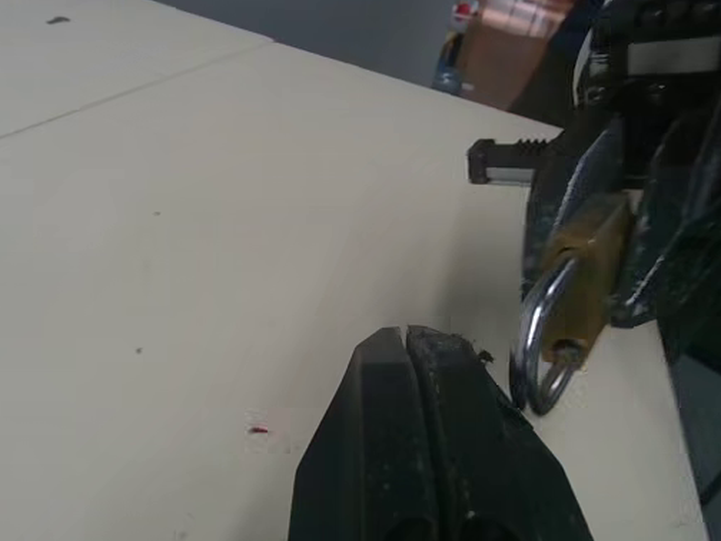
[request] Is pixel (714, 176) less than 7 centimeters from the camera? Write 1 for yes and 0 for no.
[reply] 0
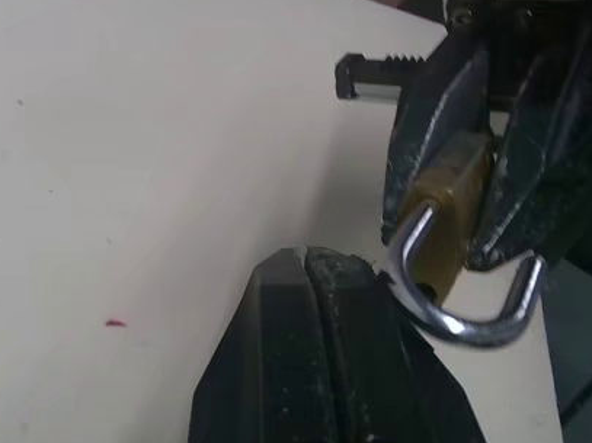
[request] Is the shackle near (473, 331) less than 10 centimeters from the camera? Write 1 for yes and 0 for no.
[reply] 1
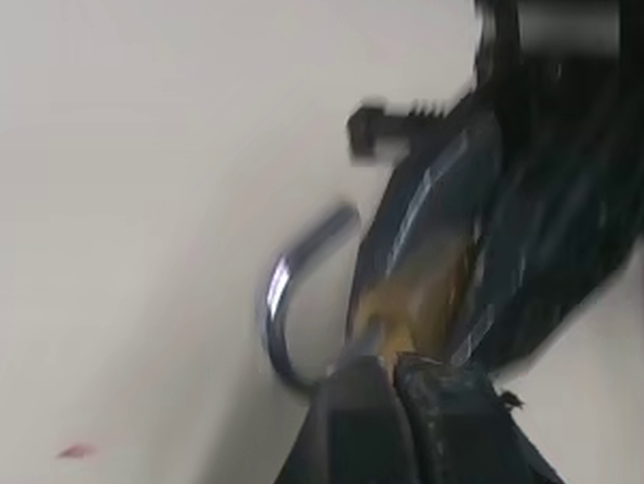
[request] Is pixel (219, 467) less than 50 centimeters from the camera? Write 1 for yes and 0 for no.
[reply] 1
